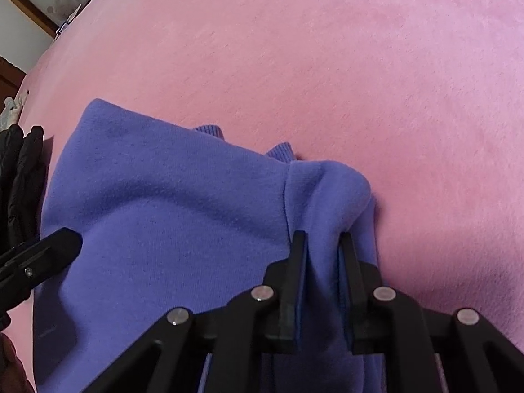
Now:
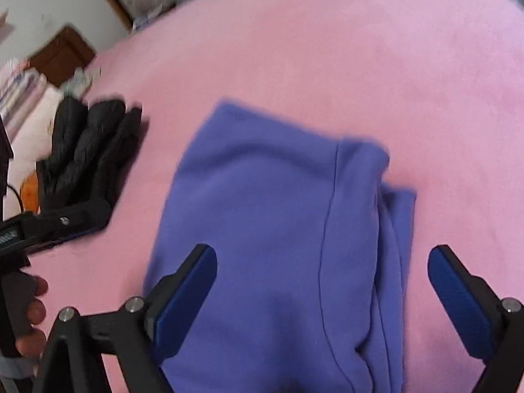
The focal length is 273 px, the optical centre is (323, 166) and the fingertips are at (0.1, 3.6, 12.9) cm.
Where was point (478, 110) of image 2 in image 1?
[458, 24]
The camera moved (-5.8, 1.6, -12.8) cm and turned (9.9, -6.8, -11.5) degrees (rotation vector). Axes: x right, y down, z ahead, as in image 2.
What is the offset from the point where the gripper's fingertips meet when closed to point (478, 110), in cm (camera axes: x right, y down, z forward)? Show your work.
Same point in image 1: (458, 24)
Lens distortion: too large to triangulate
Estimated depth ≈ 27.6 cm
Right of the camera ≈ 18.1 cm
Down from the camera ≈ -6.5 cm
From the fingertips = (right, down, depth) - fingertips = (18.1, -6.5, 27.6) - (0.1, 3.6, 12.9) = (18.0, -10.1, 14.7) cm
If I closed now, would that point be between the fingertips? no
